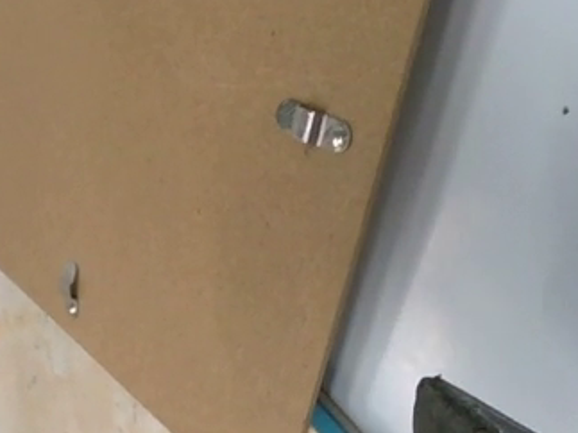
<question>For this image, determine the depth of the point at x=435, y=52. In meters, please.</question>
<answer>Roughly 0.190 meters.</answer>
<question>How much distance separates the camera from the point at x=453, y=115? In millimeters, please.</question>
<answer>It's roughly 189 millimeters from the lens.</answer>
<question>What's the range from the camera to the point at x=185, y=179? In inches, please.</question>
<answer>Close to 8.9 inches.</answer>
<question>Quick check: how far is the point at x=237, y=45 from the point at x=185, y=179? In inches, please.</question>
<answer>Straight line: 1.7 inches.</answer>
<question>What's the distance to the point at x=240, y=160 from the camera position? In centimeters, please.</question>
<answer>21.0 centimeters from the camera.</answer>
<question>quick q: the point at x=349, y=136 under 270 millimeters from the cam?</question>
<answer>yes</answer>
